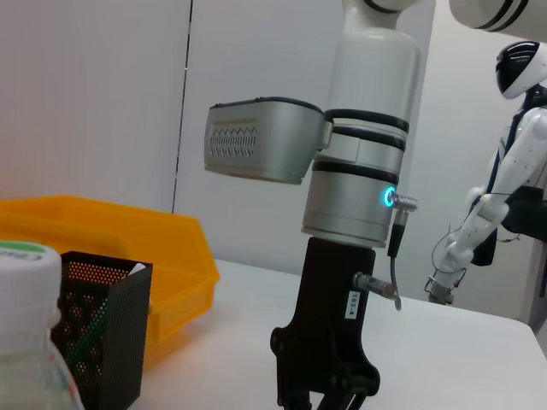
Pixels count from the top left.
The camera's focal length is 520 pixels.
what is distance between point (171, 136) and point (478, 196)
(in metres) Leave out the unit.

1.571

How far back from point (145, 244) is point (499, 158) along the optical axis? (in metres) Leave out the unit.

1.397

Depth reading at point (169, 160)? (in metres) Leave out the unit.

0.914

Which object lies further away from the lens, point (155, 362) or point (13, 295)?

point (155, 362)

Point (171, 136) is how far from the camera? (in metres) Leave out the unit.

0.908

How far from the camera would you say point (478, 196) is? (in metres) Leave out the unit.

2.106

